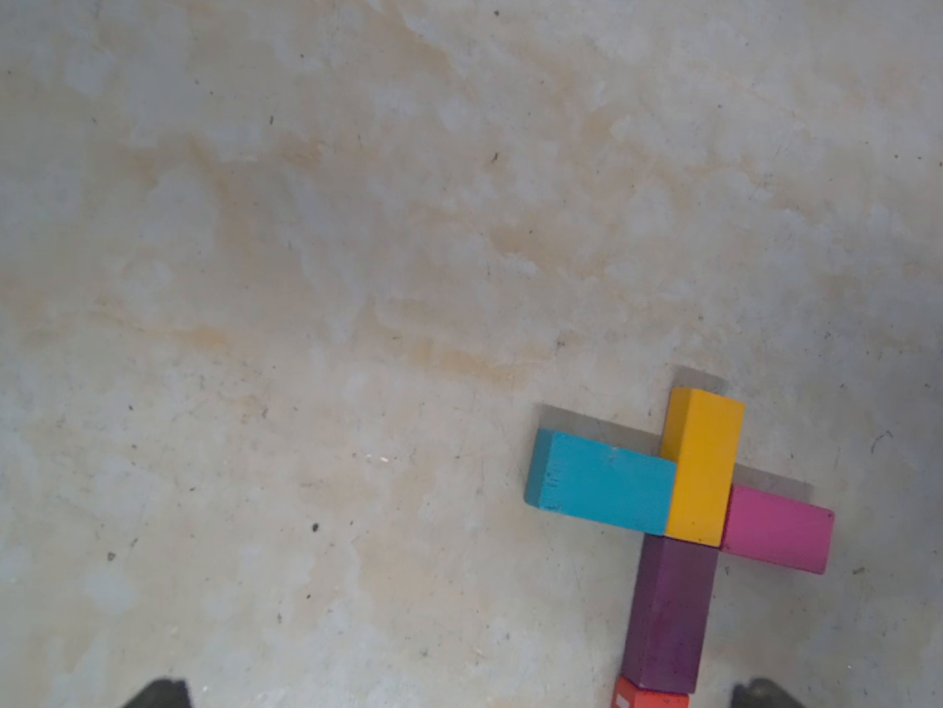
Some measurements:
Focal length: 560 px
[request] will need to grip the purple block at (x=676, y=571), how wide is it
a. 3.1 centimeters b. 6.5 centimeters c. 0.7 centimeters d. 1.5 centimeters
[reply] a. 3.1 centimeters
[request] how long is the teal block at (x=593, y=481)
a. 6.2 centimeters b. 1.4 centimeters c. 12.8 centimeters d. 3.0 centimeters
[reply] a. 6.2 centimeters
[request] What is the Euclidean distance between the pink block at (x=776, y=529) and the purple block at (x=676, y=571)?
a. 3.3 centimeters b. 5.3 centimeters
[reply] b. 5.3 centimeters
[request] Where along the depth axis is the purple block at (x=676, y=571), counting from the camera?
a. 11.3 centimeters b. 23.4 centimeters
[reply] b. 23.4 centimeters
